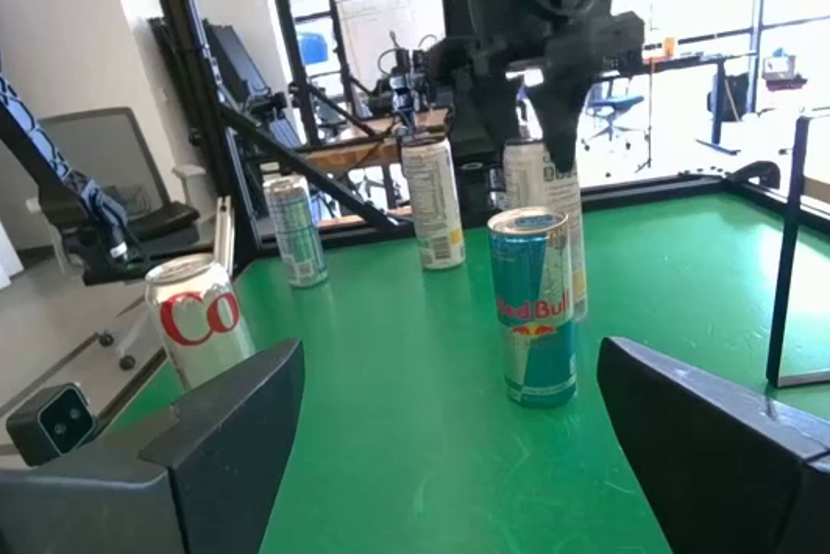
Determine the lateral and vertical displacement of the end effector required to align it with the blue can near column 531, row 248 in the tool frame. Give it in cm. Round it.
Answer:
Right 6 cm, then down 4 cm.
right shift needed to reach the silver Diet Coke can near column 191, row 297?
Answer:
No.
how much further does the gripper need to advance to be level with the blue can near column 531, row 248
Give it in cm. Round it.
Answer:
About 20 cm.
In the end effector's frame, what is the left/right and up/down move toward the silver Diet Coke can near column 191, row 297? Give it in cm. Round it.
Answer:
Left 18 cm, then down 9 cm.
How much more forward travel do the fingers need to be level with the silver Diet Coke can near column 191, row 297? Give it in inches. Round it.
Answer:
About 10 in.
